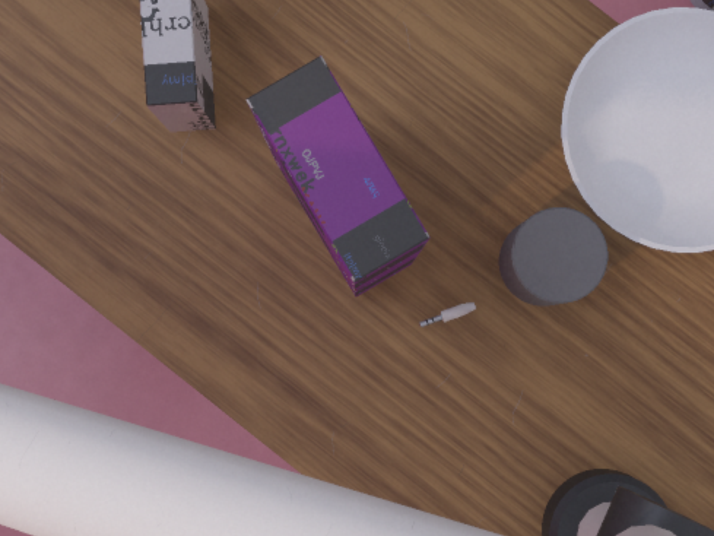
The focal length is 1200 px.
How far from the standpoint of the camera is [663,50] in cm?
70.0

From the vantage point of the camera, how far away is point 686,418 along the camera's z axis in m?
0.698

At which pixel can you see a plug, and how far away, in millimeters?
(450,314), 695 millimeters

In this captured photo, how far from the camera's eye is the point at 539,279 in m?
0.641

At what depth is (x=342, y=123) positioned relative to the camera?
1.686ft

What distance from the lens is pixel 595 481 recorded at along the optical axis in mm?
663

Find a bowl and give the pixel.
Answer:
(685, 130)

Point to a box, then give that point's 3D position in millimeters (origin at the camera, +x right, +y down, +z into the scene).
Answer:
[175,48], at (-95, -115, 629)

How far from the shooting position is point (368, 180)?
1.682 feet

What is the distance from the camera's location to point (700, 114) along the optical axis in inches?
27.73

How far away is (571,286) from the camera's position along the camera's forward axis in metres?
0.641
